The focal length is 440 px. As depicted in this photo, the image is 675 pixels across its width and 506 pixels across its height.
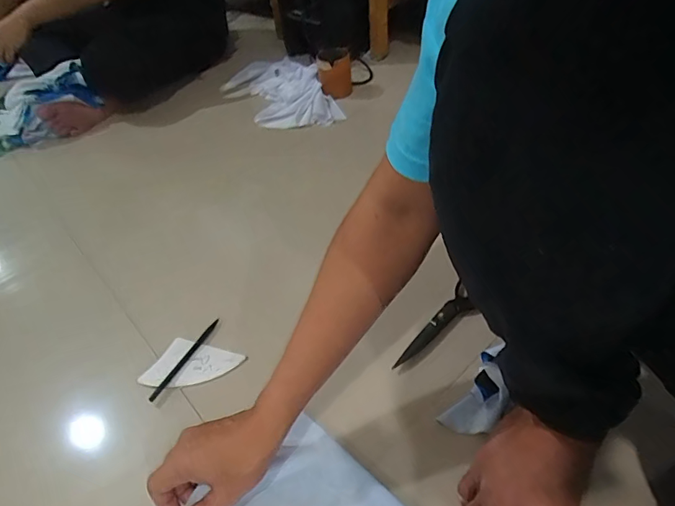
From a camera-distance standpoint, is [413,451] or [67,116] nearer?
[413,451]

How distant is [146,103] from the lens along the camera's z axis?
3.919 feet

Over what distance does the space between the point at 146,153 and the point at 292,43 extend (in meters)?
0.514

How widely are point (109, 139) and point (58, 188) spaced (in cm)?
16.8

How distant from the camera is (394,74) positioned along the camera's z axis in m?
1.205

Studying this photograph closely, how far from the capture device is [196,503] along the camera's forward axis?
449mm

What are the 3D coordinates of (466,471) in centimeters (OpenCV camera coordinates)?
(13.9, 23.7, 47.6)

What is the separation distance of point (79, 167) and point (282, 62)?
0.601 m

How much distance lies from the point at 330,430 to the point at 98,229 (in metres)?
0.825

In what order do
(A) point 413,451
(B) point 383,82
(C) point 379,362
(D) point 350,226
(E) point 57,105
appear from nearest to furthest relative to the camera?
(D) point 350,226 → (A) point 413,451 → (C) point 379,362 → (E) point 57,105 → (B) point 383,82

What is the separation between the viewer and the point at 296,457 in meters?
0.499

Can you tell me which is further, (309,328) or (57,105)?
(57,105)

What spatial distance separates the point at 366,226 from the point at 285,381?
174mm

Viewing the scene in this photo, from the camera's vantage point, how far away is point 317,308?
42.9cm

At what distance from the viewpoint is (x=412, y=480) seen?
47.6 cm

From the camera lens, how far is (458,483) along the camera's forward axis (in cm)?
45.9

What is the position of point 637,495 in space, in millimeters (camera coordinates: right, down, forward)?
(300, 243, 441)

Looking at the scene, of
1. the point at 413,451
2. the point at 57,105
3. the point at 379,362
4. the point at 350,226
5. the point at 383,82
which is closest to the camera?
the point at 350,226

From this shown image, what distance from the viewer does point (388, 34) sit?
4.072 ft

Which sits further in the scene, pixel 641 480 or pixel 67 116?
pixel 67 116

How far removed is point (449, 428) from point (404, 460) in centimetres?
6.5

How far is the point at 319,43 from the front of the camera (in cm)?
128.7

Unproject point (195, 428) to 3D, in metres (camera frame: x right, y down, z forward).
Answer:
(-0.146, 0.180, 0.451)
